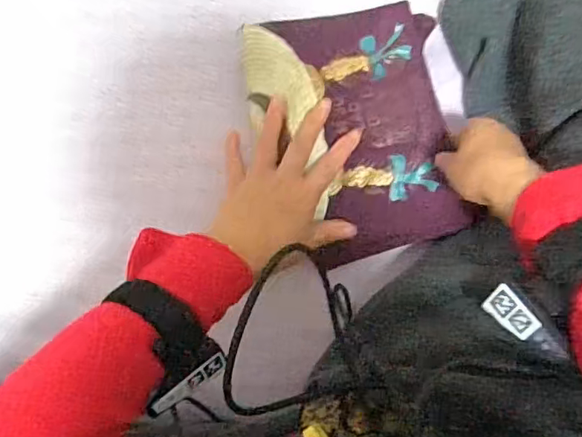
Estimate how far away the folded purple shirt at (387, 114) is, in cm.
48.5
